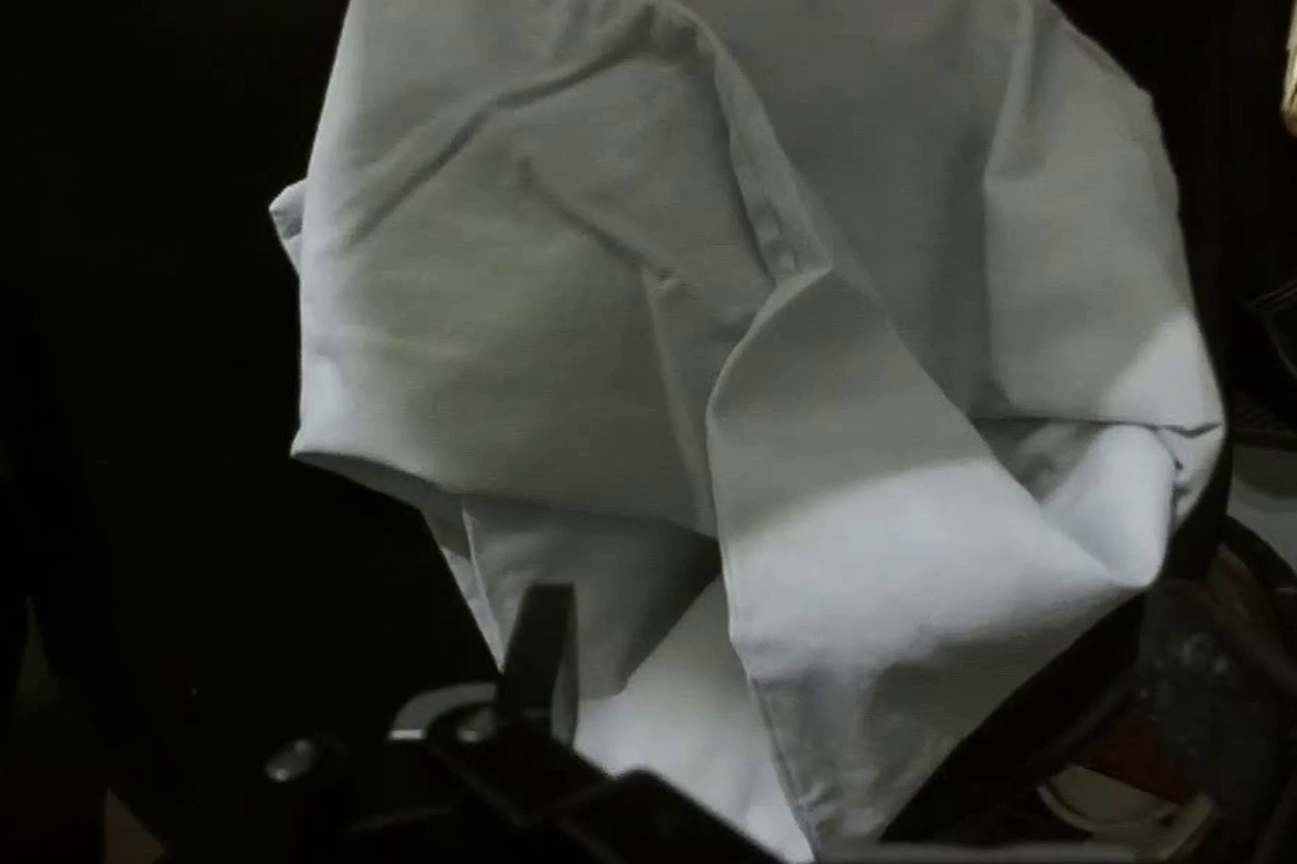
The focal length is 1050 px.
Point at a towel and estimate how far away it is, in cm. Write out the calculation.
Location: (756, 355)
Endpoints: (302, 412), (1220, 412)
Span in pixels = 1220 - 302 = 918 px
Real span ≈ 22.0 cm
Depth = focal length * real span / span in pixels = 1050 * 22.0 / 918 = 25.2 cm
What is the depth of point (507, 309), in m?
0.254
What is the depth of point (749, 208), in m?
0.252
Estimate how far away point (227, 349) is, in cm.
28.6
